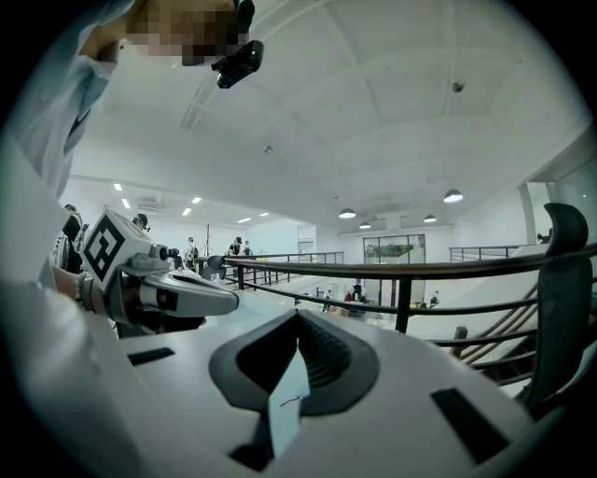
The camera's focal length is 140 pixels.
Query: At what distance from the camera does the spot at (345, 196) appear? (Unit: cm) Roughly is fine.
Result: ~584 cm
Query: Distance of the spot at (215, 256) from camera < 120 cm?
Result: No
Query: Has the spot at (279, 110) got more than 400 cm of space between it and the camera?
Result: No
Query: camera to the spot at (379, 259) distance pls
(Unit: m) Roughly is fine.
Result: ~6.13 m
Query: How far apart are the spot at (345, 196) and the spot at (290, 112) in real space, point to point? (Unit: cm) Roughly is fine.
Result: ~431 cm
